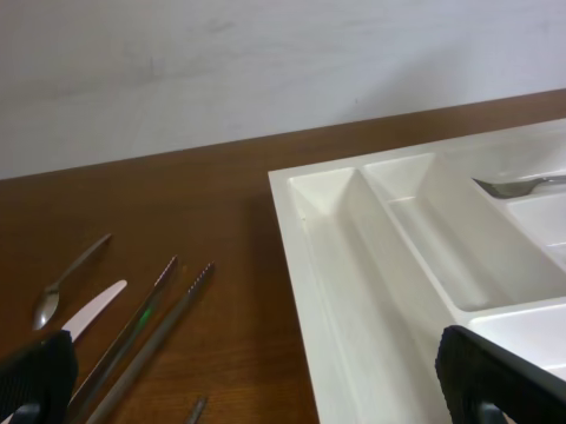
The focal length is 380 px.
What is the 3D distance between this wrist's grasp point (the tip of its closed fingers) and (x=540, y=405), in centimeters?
5.8

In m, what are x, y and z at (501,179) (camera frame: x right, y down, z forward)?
(0.236, -0.035, 0.427)

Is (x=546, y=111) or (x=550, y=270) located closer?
(x=550, y=270)

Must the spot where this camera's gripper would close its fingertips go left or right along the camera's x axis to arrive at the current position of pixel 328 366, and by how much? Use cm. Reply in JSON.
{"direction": "right", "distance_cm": 3.2}

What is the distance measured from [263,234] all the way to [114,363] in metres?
0.186

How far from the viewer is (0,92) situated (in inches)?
21.48

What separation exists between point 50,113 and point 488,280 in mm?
619

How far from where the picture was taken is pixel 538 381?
6.8 centimetres

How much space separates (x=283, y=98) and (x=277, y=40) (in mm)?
83

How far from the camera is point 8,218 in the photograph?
1.660 feet

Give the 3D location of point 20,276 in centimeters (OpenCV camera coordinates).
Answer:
(-28.6, 7.0, 39.7)

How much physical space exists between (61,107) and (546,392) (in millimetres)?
658

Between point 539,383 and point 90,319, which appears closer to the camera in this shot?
point 539,383

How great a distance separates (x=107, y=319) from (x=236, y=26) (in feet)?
1.372

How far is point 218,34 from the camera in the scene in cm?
53.4

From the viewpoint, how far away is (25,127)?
1.885ft

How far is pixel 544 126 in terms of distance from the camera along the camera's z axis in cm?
42.0

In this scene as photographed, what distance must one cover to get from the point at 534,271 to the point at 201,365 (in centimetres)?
25.2

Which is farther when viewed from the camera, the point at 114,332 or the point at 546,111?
the point at 546,111

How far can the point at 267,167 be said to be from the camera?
0.529 m

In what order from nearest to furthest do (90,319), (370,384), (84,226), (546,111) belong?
(370,384), (90,319), (84,226), (546,111)

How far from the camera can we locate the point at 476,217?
345 mm

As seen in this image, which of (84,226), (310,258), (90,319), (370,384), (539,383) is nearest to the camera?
(539,383)

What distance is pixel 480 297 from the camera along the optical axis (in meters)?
0.308

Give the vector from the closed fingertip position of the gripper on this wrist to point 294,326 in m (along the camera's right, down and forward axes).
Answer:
(0.015, 0.057, 0.208)

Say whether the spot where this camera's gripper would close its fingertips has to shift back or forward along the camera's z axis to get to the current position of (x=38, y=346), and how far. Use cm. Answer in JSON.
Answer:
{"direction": "back", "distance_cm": 1.7}

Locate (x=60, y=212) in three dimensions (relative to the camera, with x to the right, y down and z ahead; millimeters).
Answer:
(-302, 1, 499)
